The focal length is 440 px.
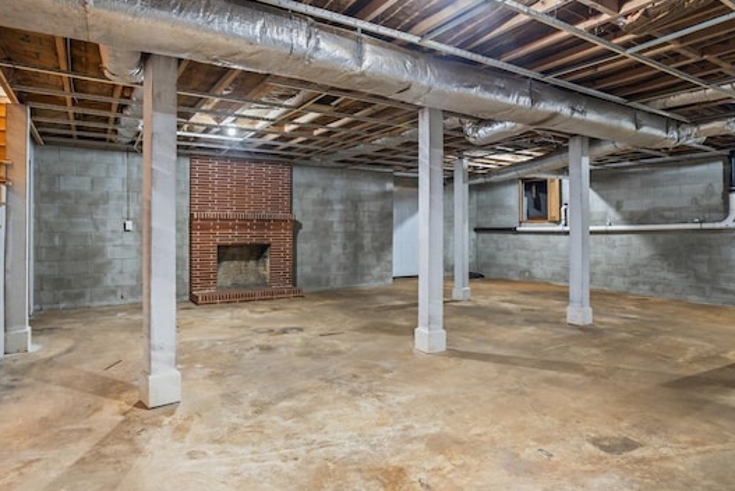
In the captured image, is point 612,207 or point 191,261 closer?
point 191,261

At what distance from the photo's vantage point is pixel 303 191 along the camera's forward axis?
28.2ft

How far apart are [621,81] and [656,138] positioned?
1.42m

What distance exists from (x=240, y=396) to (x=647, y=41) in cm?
411

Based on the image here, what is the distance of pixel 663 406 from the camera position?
3206 mm

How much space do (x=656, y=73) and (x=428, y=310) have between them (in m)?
3.02

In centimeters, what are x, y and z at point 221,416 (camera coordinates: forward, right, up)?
(287, -97, -112)

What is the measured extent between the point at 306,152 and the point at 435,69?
14.8 feet

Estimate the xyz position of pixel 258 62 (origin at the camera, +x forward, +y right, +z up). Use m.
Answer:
(2.78, -0.71, 1.19)

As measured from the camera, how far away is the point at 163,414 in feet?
9.41

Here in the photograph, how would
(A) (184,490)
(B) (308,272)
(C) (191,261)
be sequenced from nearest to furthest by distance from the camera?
(A) (184,490)
(C) (191,261)
(B) (308,272)

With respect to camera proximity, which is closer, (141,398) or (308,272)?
(141,398)

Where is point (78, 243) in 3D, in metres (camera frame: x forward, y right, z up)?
(6.54, -4.45, 0.03)

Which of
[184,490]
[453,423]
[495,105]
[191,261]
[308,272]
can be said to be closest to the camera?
[184,490]

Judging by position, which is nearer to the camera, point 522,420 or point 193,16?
point 193,16

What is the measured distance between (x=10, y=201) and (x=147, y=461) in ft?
11.1

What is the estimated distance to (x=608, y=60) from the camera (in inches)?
145

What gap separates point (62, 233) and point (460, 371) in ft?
20.1

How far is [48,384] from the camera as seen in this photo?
3.37 metres

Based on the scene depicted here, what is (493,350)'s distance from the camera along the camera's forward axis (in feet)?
15.0

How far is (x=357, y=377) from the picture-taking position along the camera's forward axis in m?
3.67

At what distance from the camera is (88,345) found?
4503mm

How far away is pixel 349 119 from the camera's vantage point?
5.43m
